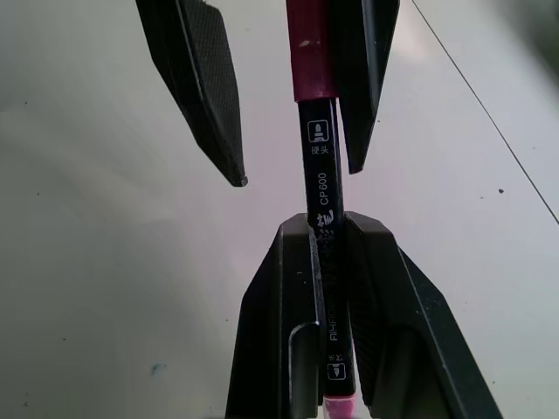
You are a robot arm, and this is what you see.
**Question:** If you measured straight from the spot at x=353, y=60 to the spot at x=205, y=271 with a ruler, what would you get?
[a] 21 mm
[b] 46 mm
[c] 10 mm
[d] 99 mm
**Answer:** d

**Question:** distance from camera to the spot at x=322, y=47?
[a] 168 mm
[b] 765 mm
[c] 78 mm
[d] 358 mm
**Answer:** c

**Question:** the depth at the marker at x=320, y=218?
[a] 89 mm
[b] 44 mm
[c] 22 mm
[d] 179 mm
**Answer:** a

